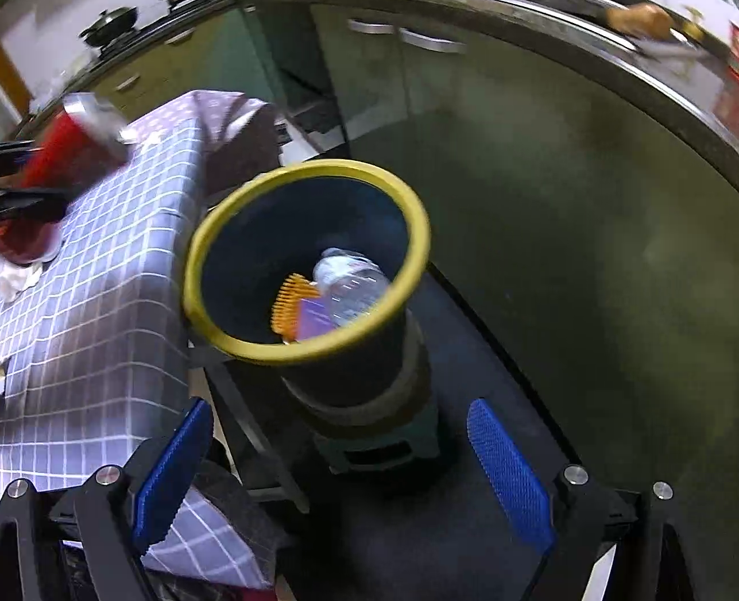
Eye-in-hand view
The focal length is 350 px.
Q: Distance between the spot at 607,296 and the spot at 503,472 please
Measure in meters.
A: about 0.428 meters
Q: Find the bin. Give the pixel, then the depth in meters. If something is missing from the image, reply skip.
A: 304,355, 0.243 meters
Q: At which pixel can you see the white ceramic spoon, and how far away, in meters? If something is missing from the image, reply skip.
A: skip
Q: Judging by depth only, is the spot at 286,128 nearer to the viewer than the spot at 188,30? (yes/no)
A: no
